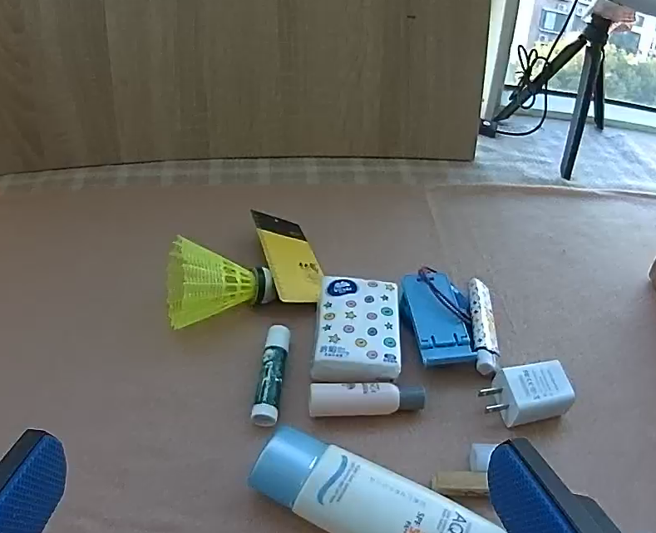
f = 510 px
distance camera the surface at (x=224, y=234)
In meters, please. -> 0.427 meters
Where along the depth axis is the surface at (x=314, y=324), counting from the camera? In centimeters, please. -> 35.9 centimeters
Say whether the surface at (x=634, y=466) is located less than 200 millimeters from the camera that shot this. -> no
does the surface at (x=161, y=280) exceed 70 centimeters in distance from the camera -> no
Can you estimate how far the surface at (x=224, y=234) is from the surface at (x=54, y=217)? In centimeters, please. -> 17.3 centimeters
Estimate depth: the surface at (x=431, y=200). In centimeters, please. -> 47.6 centimeters
